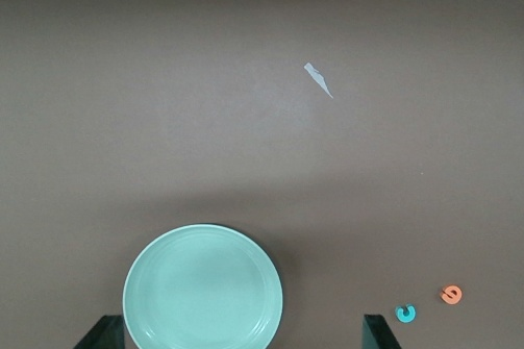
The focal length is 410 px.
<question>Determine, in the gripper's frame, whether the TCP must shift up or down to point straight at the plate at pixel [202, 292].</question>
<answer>Move down.</answer>
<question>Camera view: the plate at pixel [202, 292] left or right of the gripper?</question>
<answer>It's left for the plate at pixel [202, 292].</answer>
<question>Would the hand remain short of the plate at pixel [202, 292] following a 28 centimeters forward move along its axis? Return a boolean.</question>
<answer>True</answer>
